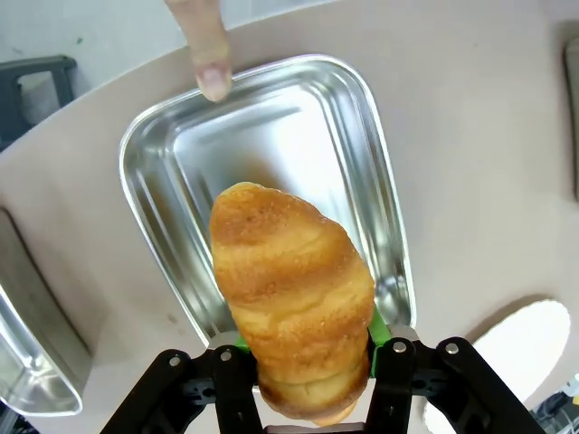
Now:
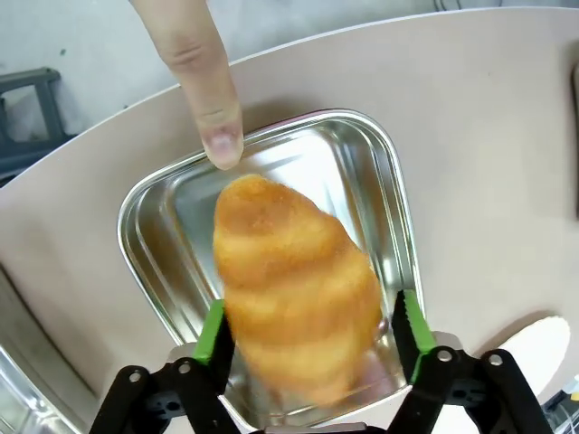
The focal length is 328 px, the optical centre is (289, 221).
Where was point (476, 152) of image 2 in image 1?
[464, 119]
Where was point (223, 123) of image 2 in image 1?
[213, 59]
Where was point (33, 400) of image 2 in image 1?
[29, 359]
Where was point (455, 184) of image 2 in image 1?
[444, 149]
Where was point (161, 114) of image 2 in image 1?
[167, 71]
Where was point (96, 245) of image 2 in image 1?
[99, 192]
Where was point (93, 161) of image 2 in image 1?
[103, 113]
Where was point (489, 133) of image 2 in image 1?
[478, 101]
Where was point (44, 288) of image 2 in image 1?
[48, 236]
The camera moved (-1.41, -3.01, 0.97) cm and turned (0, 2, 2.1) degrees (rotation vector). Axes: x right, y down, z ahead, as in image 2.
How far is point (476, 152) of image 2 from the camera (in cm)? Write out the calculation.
Same point in image 1: (464, 119)
Lens distortion: too large to triangulate
Estimated depth ≈ 19.9 cm
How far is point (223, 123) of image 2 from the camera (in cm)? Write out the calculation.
Same point in image 1: (213, 59)
Lens distortion: too large to triangulate
Estimated depth ≈ 10.9 cm
